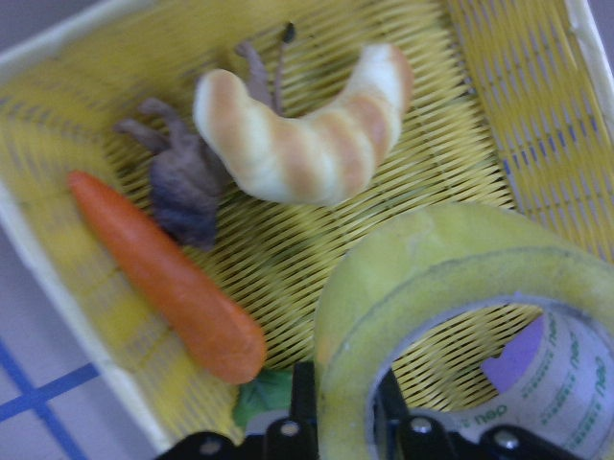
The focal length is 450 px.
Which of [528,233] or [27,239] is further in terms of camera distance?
[27,239]

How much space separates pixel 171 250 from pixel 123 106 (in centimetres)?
8.3

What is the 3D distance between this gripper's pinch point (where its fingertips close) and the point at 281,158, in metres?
0.108

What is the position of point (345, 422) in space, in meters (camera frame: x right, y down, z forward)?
(0.011, 0.056, 0.129)

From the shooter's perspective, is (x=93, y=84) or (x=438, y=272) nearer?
(x=438, y=272)

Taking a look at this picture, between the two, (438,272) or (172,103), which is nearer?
(438,272)

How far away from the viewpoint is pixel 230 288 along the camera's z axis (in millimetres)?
278

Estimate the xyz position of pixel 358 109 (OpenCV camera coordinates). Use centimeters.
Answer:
(2.5, -6.2, 23.0)

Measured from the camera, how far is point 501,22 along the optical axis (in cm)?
23.8

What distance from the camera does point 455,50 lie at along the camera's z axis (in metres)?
0.269

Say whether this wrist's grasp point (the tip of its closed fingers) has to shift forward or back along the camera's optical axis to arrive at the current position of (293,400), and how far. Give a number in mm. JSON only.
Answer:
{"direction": "back", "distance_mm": 28}

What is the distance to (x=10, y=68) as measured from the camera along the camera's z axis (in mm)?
185

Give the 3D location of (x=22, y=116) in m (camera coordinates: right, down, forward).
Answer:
(-0.136, -0.054, 0.211)

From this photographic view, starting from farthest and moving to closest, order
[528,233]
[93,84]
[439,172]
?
[439,172] → [93,84] → [528,233]

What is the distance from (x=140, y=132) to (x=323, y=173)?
0.100 m

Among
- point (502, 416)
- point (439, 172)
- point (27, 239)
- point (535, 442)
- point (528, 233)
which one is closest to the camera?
point (535, 442)

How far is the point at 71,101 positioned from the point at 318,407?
7.47 inches

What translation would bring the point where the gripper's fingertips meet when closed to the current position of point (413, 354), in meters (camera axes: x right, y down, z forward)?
(0.059, 0.027, 0.145)

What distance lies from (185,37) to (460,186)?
7.31 inches

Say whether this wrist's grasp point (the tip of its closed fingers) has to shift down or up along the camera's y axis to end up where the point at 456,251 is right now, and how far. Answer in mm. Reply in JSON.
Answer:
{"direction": "up", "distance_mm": 52}

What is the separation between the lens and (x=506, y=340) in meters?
0.313

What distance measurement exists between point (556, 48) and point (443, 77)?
0.067 metres

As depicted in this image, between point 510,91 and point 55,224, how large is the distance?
253 mm

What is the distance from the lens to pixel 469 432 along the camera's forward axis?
0.177m

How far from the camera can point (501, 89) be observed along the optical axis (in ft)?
0.856

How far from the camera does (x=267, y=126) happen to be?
209 mm

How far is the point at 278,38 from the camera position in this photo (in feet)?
0.823
